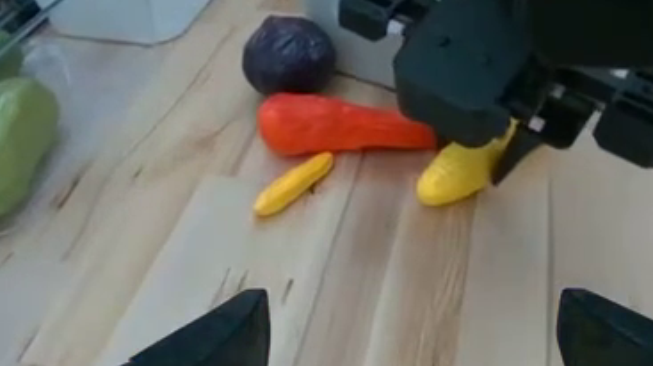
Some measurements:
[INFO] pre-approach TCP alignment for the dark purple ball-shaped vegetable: Left by 5.9 centimeters and up by 2.9 centimeters.
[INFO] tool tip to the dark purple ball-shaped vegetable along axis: 31.0 centimeters.
